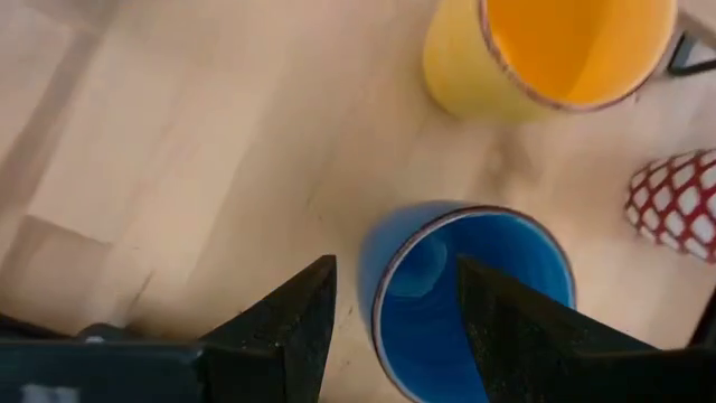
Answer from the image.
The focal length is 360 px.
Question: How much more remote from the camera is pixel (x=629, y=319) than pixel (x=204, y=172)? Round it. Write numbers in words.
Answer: seven centimetres

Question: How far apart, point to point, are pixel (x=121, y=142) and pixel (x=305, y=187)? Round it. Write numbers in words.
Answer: eleven centimetres

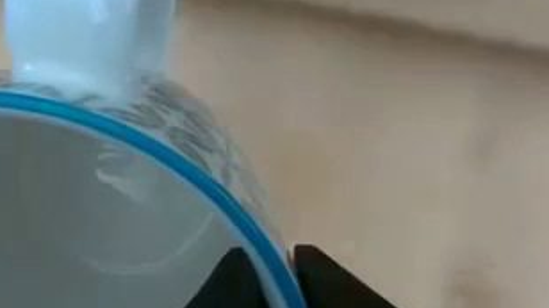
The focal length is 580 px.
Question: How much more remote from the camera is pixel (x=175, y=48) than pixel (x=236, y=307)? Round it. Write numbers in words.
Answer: eighteen centimetres

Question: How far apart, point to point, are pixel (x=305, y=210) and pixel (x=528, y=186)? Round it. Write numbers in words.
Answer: eleven centimetres

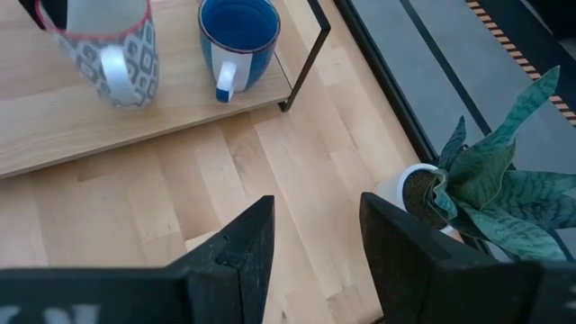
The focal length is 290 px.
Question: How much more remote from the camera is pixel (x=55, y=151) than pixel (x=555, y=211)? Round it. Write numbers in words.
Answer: four centimetres

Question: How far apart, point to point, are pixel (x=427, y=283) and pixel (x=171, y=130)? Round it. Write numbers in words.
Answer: thirty-five centimetres

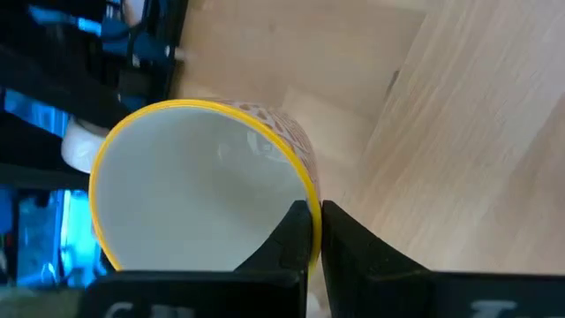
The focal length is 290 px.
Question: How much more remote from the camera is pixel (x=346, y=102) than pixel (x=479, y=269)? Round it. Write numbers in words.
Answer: nine centimetres

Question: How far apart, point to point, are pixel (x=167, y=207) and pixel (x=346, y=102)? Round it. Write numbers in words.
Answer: twenty centimetres

